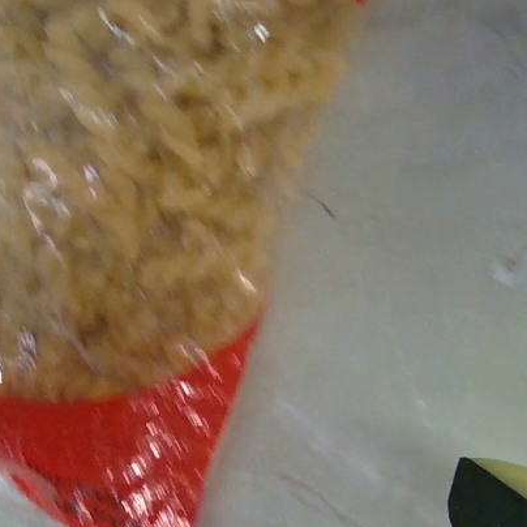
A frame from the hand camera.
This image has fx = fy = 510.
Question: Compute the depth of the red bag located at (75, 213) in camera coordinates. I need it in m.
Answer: 0.101

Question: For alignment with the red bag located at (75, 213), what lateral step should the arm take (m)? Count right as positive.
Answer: -0.026

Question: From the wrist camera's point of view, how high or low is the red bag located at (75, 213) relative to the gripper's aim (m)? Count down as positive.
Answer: -0.042

